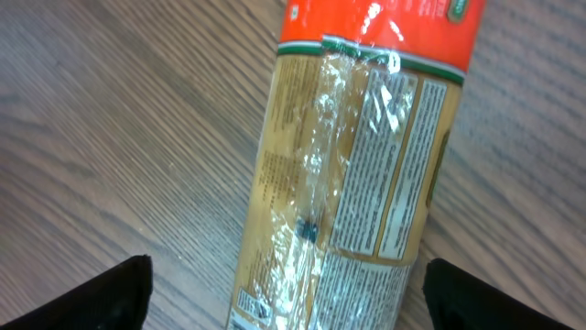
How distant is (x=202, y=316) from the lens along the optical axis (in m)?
0.19

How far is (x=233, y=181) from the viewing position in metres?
0.17

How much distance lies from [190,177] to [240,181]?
0.107 feet

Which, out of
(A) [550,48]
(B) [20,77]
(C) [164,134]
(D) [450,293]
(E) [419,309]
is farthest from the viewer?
(B) [20,77]

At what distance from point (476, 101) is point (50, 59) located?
0.26 metres

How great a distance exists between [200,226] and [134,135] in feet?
0.24

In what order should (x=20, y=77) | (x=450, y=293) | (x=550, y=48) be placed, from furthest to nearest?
(x=20, y=77)
(x=550, y=48)
(x=450, y=293)

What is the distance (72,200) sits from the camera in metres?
0.21

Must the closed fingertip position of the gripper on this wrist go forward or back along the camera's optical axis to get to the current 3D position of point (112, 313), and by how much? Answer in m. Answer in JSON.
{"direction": "back", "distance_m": 0.019}

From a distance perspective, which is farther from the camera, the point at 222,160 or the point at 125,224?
the point at 125,224

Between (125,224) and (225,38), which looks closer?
(225,38)

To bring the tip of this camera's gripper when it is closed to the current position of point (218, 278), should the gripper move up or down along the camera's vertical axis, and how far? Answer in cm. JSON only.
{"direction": "down", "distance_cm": 3.6}

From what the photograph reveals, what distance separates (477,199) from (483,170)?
0.046 ft

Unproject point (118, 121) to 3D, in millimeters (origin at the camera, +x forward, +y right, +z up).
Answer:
(190, -111, 27)

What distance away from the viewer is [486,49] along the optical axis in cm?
13.5

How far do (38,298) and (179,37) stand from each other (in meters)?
0.22

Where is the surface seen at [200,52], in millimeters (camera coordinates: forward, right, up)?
(171, -52, 64)

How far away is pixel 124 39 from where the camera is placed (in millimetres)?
183

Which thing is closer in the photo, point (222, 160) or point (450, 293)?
point (450, 293)

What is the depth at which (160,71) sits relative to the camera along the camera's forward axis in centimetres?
17.9

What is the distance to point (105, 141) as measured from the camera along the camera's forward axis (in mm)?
195

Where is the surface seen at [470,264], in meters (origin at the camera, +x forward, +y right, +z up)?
(0.146, 0.089, -0.050)

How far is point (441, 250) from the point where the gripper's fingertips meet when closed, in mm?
94

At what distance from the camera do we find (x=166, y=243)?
0.19 meters

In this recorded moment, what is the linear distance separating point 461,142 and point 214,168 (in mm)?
132

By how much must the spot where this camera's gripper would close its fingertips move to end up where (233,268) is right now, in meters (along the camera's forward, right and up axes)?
(0.085, -0.035, -0.028)

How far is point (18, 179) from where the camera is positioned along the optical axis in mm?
219
